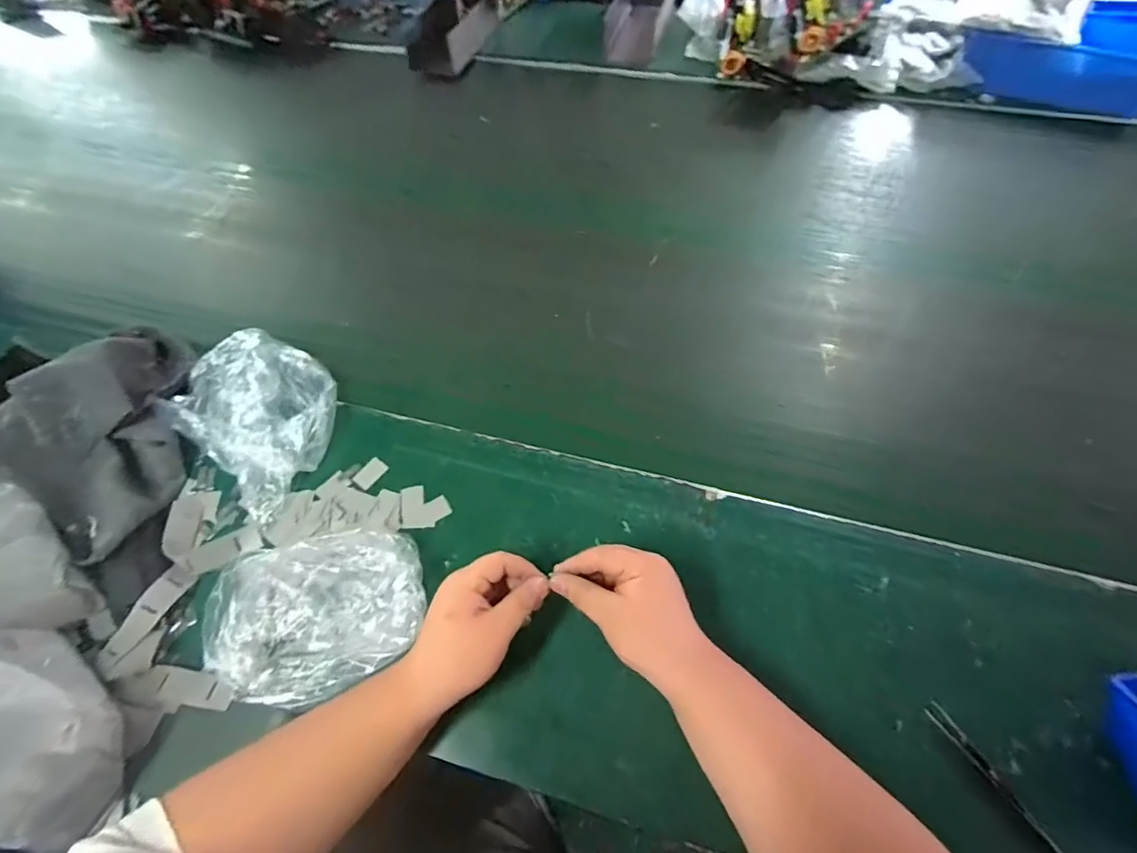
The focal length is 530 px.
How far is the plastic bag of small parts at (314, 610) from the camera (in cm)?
46.1
